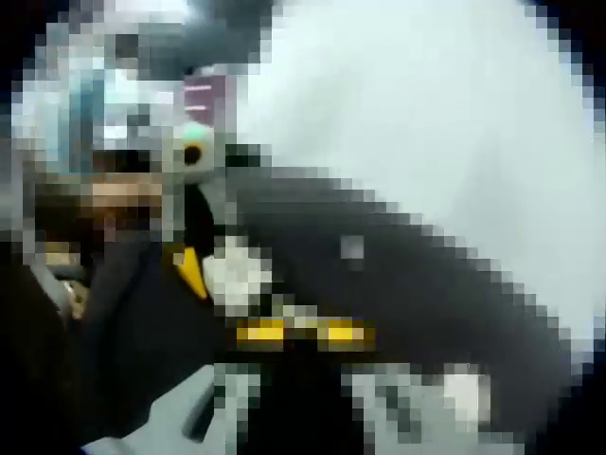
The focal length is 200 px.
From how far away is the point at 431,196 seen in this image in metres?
0.49

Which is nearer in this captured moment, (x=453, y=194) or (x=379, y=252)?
(x=379, y=252)

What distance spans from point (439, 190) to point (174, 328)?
622mm

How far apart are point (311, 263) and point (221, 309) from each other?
4.72 inches

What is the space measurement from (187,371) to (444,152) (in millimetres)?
656

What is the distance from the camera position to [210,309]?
0.15m

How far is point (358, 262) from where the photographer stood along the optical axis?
0.26m

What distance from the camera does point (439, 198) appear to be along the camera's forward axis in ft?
1.53

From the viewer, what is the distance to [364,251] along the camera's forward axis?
0.29 metres

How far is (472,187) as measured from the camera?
0.37 metres

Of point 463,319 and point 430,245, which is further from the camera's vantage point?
point 430,245

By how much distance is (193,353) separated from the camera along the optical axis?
107mm

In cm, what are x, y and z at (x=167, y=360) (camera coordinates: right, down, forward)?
(-9.6, 9.3, 9.3)

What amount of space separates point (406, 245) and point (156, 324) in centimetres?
38.9

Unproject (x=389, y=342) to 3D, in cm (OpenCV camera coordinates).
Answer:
(7.7, 10.2, 14.7)

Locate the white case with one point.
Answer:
(237, 274)

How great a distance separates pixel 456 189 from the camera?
1.360 ft

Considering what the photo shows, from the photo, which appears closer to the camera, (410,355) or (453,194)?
(410,355)
